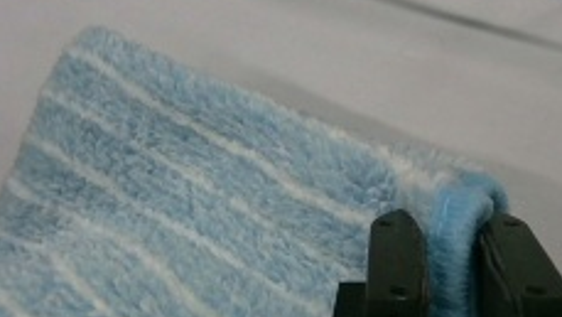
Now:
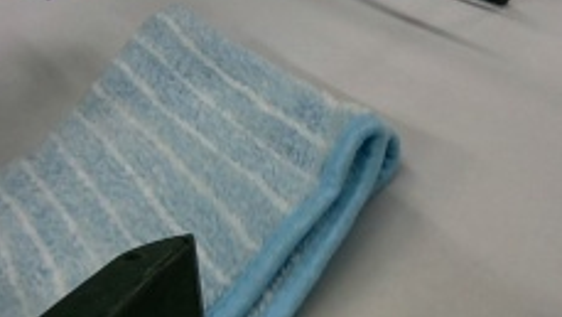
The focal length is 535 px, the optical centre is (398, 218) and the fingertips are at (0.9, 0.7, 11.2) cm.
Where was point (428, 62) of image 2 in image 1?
[510, 79]
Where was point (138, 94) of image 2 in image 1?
[90, 189]
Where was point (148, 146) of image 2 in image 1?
[127, 262]
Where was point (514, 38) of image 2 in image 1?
out of view
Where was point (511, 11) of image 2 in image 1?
out of view
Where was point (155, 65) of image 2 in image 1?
[97, 136]
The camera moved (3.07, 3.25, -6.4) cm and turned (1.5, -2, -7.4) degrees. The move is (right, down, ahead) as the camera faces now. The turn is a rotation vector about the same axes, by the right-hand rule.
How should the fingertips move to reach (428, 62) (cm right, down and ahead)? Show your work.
Same point in image 1: (510, 79)
Lens distortion: small
Without the rotation = (510, 79) rotated by (-1.5, 2, 7.4) degrees = (545, 109)
Shift in x = 545 − 428 = 117 px
Pixels from centre = 545 − 398 = 147 px
Depth = (focal length × move right − pixels from centre × move ahead) / shift = (535 × 3.07 − 147 × (-6.4)) / 117 = (1642.45 − (-940.8)) / 117 = 2583.25 / 117 = 22.1 cm
Right of the camera = (x − centre x) × depth / focal length = (428 − 398) × 22.1 / 535 = 1.2 cm
Down from the camera = (y − centre y) × depth / focal length = (62 − 218) × 22.1 / 535 = -6.4 cm
Offset = (right, down, depth) − fingertips = (1.2, -6.4, 22.1) − (0.9, 0.7, 11.2) = (0.3, -7.1, 10.9) cm
Is that point where the fingertips would close? no
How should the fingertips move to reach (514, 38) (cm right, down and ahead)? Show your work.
Same point in image 1: out of view, so can't triangulate
Estimated depth ≈ 21.6 cm
Right of the camera = (x − centre x) × depth / focal length = (514 − 398) × 21.6 / 535 = 4.7 cm
Down from the camera = (y − centre y) × depth / focal length = (38 − 218) × 21.6 / 535 = -7.3 cm
Offset = (right, down, depth) − fingertips = (4.7, -7.3, 21.6) − (0.9, 0.7, 11.2) = (3.8, -8.0, 10.4) cm
Is that point where the fingertips would close? no
